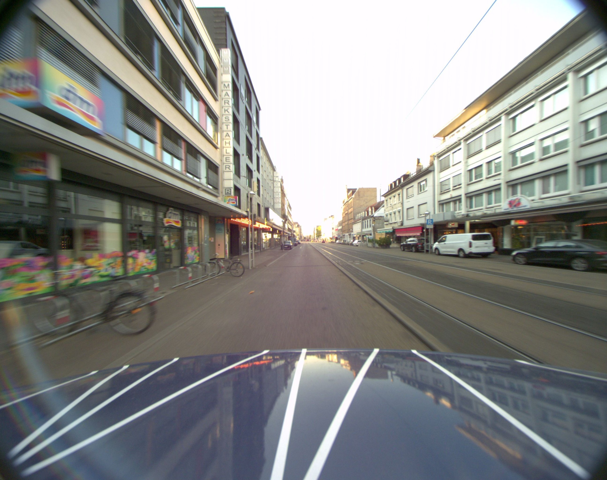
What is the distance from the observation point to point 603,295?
5925mm

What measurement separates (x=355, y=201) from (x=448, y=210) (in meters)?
50.0

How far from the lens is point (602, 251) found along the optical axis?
9.06 m

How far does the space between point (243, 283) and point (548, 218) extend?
2004 cm

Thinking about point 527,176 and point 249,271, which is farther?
point 527,176

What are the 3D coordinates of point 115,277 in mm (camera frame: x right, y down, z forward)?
(-6527, 1202, 7335)

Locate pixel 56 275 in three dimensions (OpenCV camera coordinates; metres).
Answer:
(-6.45, 0.85, 5.55)

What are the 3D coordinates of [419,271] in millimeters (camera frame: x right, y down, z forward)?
(5484, 1371, 10159)

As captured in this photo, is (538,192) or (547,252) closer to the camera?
(547,252)

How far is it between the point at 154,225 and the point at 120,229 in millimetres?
1725

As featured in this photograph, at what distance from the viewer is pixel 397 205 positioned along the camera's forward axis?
3823 cm

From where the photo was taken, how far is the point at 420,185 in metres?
30.9

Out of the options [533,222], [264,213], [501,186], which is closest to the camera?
[533,222]

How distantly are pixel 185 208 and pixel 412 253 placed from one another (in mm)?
22316

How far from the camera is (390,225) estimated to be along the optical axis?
137ft

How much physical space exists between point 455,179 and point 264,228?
24436 millimetres

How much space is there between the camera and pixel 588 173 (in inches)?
512

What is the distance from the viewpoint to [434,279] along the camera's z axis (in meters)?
8.07

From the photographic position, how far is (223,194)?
670 inches

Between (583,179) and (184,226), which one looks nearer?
(184,226)

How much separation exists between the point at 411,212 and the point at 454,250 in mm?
17128

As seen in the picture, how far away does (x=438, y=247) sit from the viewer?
773 inches

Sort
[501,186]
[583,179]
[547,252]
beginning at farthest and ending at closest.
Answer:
1. [501,186]
2. [583,179]
3. [547,252]
